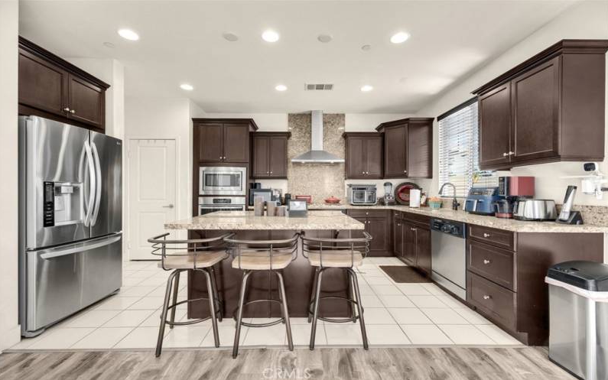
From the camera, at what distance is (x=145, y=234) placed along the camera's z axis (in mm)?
4508

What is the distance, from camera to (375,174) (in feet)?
17.1

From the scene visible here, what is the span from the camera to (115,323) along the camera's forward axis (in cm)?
242

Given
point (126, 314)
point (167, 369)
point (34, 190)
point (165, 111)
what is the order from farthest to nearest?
point (165, 111), point (126, 314), point (34, 190), point (167, 369)

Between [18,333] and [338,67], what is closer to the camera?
[18,333]

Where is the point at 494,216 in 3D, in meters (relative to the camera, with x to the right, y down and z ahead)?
(1.97, 0.28, 2.72)

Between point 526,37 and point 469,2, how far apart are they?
104cm

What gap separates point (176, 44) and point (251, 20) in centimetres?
98

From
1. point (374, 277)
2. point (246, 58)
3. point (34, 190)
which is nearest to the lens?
point (34, 190)

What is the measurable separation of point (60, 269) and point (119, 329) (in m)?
0.74

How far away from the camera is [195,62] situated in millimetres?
3256

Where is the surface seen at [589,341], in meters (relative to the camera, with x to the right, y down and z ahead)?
(1.77, 0.94, 1.64)

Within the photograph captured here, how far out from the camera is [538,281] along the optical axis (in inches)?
82.7

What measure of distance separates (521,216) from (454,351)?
137 centimetres

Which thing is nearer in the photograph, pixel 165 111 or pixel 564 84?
pixel 564 84

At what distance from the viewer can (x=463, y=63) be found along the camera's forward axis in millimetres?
3284

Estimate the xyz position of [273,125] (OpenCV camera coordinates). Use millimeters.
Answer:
(-631, -1329, 5446)

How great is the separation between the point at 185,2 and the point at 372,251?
14.4 ft

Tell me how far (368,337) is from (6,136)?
3260 millimetres

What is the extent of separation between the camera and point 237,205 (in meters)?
4.67

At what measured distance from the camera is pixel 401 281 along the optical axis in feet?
11.7

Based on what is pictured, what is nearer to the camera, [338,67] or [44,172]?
[44,172]

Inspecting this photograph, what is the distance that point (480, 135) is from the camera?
3027 mm
